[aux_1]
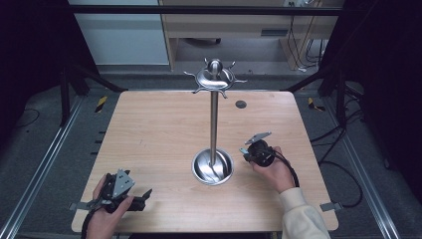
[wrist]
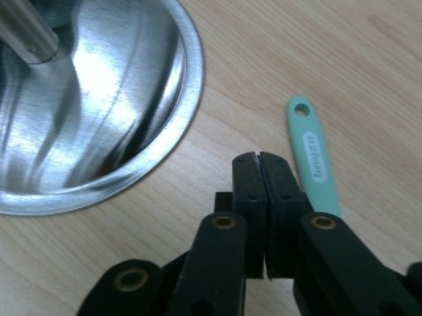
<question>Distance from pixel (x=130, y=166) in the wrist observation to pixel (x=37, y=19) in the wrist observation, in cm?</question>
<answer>6.9 cm</answer>
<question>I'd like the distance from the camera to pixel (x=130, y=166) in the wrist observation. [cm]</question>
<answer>13.3 cm</answer>
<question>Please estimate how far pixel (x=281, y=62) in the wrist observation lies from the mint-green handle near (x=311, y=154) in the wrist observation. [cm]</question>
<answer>5.5 cm</answer>
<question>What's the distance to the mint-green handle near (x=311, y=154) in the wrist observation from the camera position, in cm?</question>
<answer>12.7 cm</answer>
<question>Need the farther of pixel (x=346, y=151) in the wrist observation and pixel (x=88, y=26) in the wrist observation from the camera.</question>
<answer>Pixel (x=88, y=26) in the wrist observation</answer>
